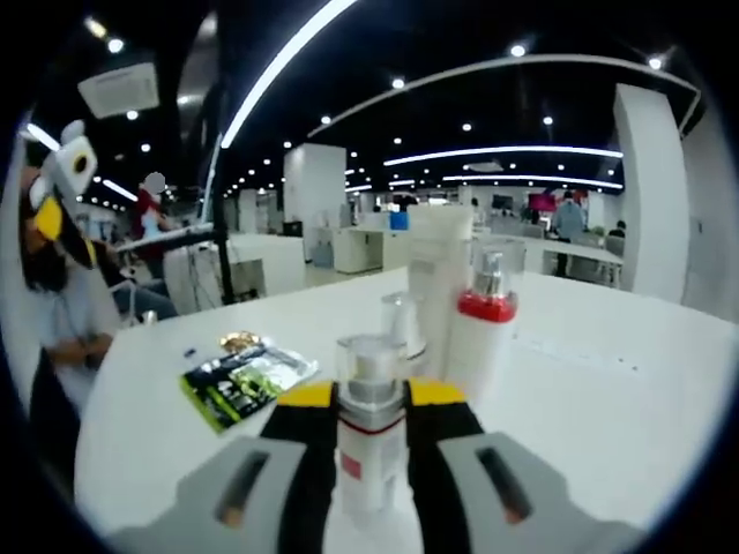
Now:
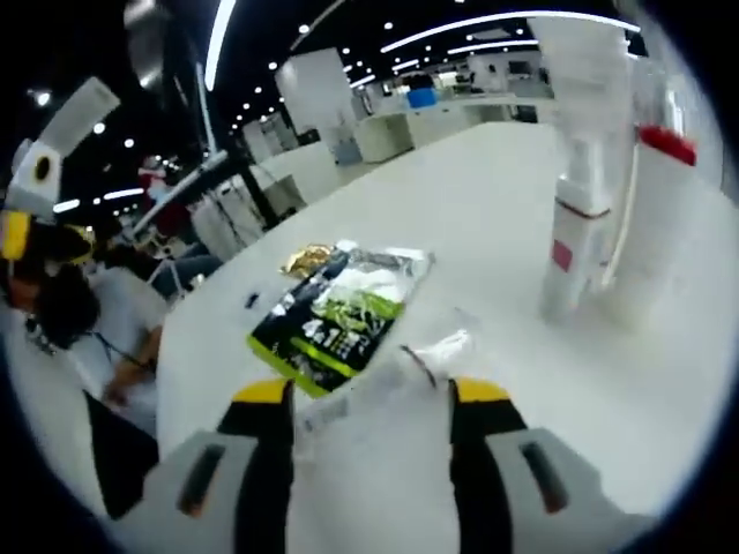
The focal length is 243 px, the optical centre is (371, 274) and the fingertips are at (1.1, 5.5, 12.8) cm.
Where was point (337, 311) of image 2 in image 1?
[244, 381]
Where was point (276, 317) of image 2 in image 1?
[203, 372]
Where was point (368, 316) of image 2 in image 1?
[262, 391]
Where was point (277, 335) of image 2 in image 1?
[199, 383]
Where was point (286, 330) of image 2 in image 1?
[207, 382]
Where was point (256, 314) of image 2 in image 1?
[190, 363]
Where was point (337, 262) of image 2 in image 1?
[256, 351]
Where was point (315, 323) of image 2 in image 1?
[227, 384]
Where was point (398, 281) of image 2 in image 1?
[290, 376]
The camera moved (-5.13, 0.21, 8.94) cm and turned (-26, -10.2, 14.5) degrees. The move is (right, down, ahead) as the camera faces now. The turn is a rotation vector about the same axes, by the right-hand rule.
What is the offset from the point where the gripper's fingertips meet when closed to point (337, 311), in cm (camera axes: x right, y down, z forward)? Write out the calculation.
In image 1: (244, 381)
Lens distortion: too large to triangulate
Estimated depth ≈ 19.9 cm
Right of the camera = (x - centre x) · depth / focal length = (337 - 371) · 19.9 / 243 = -2.8 cm
Down from the camera = (y - centre y) · depth / focal length = (311 - 274) · 19.9 / 243 = 3.0 cm
Offset = (right, down, depth) - fingertips = (-2.8, 3.0, 19.9) - (1.1, 5.5, 12.8) = (-3.9, -2.5, 7.1) cm
Would the fingertips close on that exact spot? no
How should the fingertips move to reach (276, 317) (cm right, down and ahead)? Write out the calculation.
In image 1: (203, 372)
Lens distortion: too large to triangulate
Estimated depth ≈ 21.4 cm
Right of the camera ≈ -8.9 cm
Down from the camera ≈ 4.1 cm
Offset = (right, down, depth) - fingertips = (-8.9, 4.1, 21.4) - (1.1, 5.5, 12.8) = (-10.0, -1.4, 8.6) cm
Would the fingertips close on that exact spot? no
